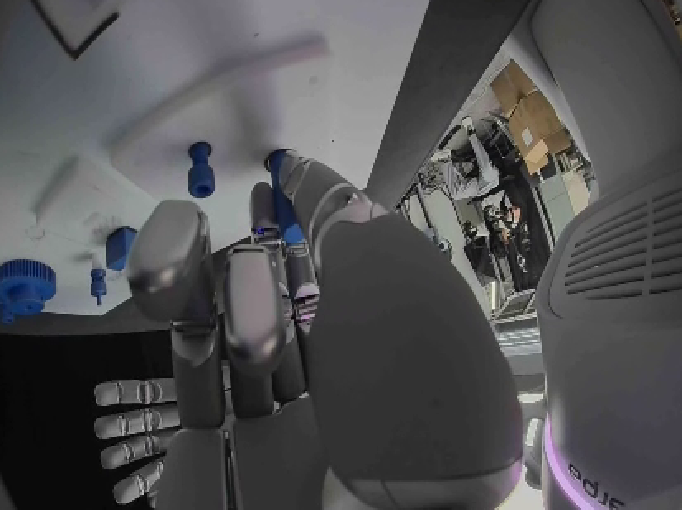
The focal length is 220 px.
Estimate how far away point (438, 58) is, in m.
0.115
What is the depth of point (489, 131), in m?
2.299
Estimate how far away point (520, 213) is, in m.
2.201
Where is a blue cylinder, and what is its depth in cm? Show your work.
Pixel: (200, 179)
Edge pixels: (201, 142), (201, 197)
Span in the image = 197 - 142 = 55 px
True span ≈ 2.2 cm
Distance = focal length × true span / span in the image = 220 × 2.2 / 55 = 8.8 cm
